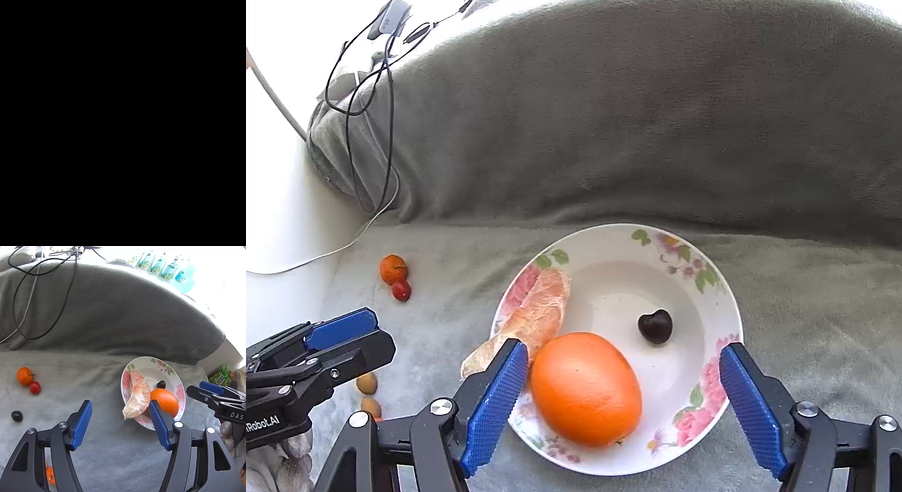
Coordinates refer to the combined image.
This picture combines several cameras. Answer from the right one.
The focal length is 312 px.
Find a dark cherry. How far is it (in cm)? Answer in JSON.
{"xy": [656, 327], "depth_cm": 20.8}
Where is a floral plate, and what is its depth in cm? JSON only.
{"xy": [711, 273], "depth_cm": 20.3}
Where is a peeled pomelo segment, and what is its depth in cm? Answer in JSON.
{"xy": [539, 314], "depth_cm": 20.2}
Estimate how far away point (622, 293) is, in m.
0.24
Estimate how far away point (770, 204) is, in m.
0.23
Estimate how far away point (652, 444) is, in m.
0.17
